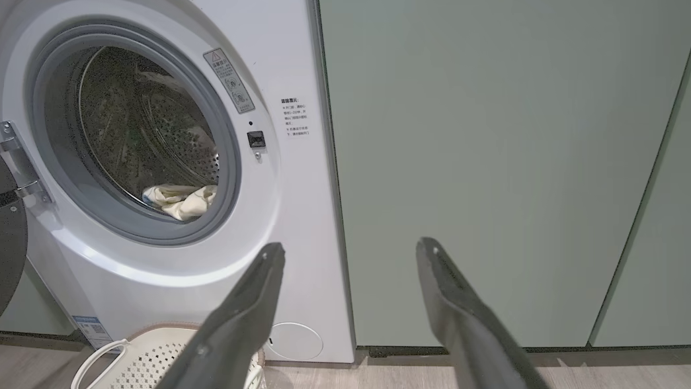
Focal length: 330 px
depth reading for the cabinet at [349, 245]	19.6 in.
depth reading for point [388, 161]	17.1 in.
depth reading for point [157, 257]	22.7 in.
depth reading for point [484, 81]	15.0 in.
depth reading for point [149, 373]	24.2 in.
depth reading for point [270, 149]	18.1 in.
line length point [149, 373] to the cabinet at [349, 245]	19.4 in.
